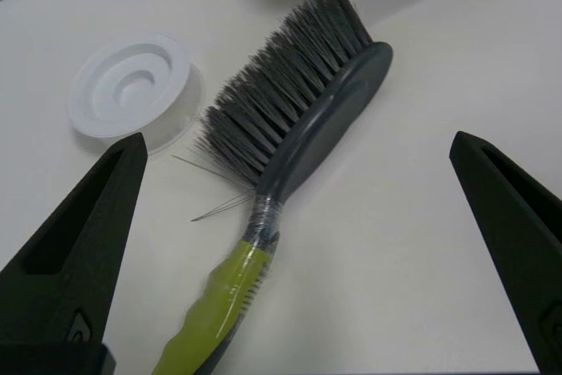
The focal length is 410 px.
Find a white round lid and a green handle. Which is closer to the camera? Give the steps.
White round lid: at (130, 81), depth ≈ 33.5 cm
Green handle: at (196, 347), depth ≈ 20.7 cm
Depths: 20.7 < 33.5
Closer: green handle
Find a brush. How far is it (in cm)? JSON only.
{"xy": [285, 108], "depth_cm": 24.8}
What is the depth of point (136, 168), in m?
0.112
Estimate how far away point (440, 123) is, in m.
0.263
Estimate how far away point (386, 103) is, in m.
0.281
